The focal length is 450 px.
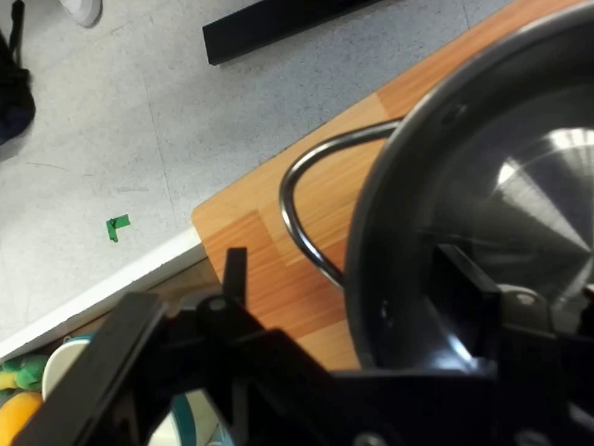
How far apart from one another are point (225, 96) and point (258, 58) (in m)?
0.098

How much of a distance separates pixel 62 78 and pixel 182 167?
0.407 m

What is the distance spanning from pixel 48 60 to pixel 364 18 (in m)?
0.780

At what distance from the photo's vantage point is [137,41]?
37.72 inches

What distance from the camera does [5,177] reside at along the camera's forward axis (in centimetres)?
119.0

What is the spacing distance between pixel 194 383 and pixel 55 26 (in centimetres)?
121.4

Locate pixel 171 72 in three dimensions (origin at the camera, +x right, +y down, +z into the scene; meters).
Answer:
(-0.262, -0.312, 0.932)

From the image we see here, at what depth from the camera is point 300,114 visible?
0.832 m

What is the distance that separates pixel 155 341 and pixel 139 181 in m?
0.967

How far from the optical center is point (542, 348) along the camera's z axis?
0.099 m

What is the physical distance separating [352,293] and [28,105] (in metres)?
1.207

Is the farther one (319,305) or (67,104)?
(67,104)

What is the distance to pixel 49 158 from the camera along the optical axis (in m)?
1.112

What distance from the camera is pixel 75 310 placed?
0.306 m

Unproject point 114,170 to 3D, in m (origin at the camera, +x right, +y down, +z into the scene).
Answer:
(-0.423, -0.121, 1.028)

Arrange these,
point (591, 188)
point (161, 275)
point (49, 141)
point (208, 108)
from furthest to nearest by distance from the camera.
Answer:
point (49, 141) > point (208, 108) > point (161, 275) > point (591, 188)

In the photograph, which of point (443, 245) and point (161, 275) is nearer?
point (443, 245)

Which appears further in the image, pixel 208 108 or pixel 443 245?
pixel 208 108

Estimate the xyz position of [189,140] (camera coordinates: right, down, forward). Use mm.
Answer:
(-224, -171, 935)

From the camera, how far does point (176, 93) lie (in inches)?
36.77

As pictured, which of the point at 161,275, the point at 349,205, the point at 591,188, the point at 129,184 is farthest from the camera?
the point at 129,184

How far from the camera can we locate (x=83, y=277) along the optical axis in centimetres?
111.0

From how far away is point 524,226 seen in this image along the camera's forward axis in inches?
6.46
